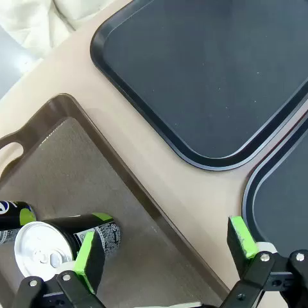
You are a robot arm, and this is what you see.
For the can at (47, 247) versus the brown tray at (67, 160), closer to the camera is the can.
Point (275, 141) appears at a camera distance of 24 cm.
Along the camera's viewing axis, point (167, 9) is 29 cm out.
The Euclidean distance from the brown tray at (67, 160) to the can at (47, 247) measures 15 cm.
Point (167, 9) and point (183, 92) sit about 14 cm from each other.
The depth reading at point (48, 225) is 14 cm.
